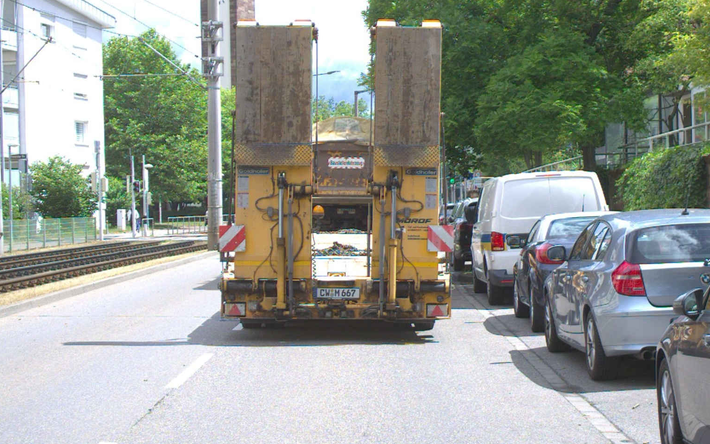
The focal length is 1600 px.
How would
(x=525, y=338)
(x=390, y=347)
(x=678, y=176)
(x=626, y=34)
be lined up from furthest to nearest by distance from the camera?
1. (x=626, y=34)
2. (x=678, y=176)
3. (x=525, y=338)
4. (x=390, y=347)

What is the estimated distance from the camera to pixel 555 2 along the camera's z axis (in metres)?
28.6

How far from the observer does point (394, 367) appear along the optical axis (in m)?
15.3

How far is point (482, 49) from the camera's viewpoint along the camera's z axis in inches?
1145

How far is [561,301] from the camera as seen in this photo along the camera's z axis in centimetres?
1632

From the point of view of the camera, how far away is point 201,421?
11.3 m

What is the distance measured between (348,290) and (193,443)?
274 inches

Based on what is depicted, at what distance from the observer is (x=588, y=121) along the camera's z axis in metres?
27.1

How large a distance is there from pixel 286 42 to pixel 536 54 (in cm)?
1304

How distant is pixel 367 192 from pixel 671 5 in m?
6.16

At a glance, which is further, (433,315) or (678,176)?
(678,176)

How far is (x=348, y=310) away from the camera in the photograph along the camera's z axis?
17.1 metres

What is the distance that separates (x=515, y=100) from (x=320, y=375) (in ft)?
46.9

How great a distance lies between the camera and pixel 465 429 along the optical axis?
11.0 meters

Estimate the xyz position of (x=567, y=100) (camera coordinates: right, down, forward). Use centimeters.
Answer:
(360, -204, 2698)

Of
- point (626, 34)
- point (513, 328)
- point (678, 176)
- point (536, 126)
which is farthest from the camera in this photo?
point (626, 34)

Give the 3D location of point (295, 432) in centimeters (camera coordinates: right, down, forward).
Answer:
(-40, 141, 1078)

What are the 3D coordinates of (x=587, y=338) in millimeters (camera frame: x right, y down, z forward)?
(2121, 1053, 14541)

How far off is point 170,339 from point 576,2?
13.4m

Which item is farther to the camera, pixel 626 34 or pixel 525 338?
pixel 626 34

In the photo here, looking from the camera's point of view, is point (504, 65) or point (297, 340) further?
point (504, 65)

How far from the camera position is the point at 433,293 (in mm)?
17103

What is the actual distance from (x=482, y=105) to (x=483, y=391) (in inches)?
657
